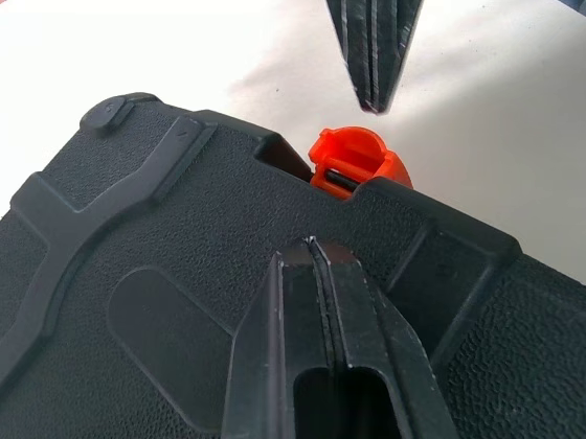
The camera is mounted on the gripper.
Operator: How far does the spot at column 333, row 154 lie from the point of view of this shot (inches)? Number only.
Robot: 4.8
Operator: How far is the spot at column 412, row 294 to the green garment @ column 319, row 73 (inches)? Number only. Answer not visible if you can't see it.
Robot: not visible
